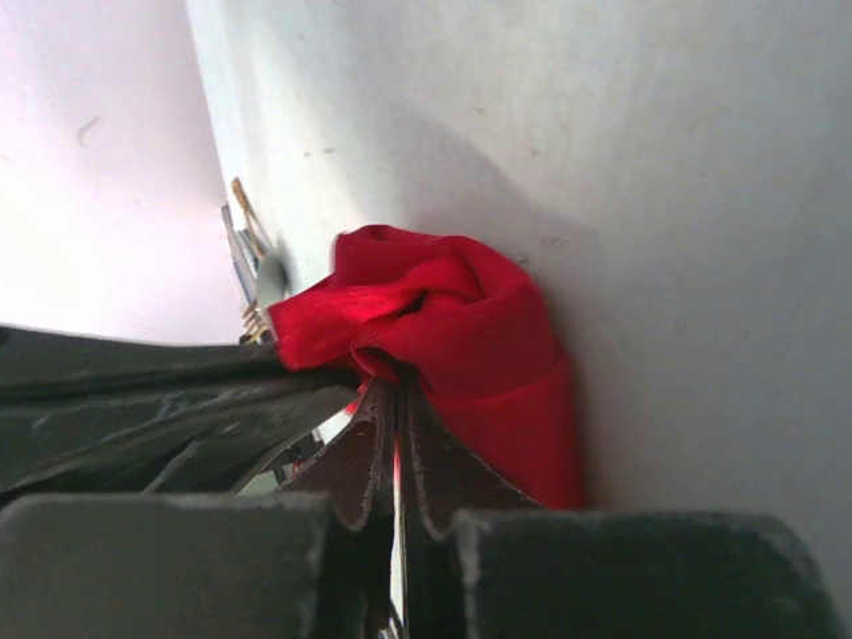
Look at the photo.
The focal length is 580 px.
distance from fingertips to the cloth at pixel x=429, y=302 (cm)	4.5
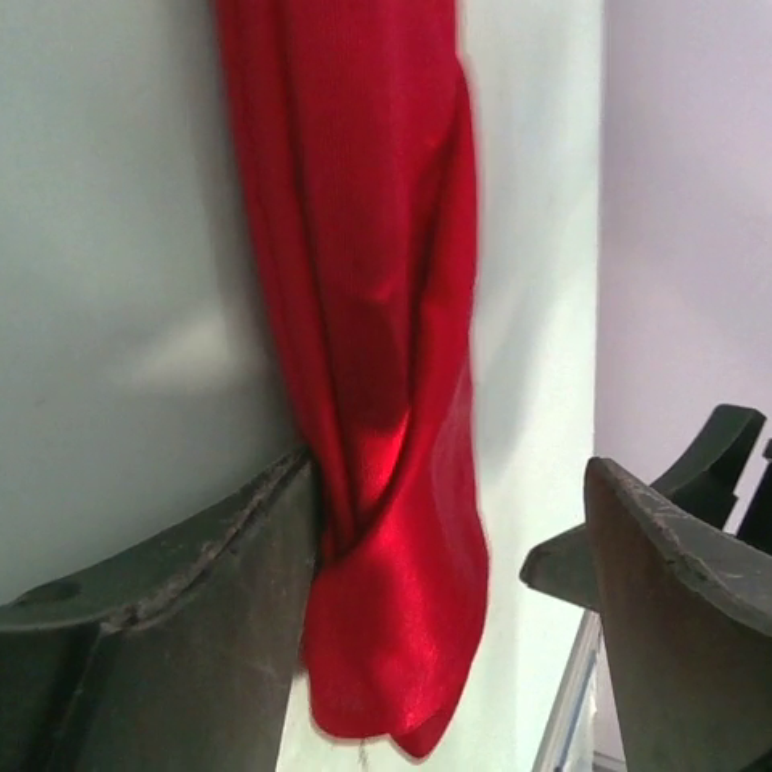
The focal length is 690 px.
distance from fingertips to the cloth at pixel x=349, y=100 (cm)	7.7
